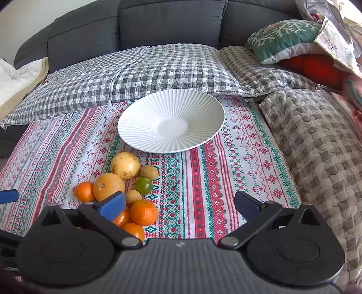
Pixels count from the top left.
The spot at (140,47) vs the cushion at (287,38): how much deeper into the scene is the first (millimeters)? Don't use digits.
four hundred one millimetres
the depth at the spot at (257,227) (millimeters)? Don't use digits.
sixty-three millimetres
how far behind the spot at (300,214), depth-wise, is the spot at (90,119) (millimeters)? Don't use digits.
three hundred forty-seven millimetres
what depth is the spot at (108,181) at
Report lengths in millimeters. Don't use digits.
two hundred thirty-two millimetres
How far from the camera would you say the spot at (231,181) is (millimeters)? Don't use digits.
two hundred fifty-four millimetres
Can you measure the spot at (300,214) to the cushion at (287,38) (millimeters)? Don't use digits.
five hundred twenty-seven millimetres
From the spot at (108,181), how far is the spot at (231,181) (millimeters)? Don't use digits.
one hundred eighty-eight millimetres
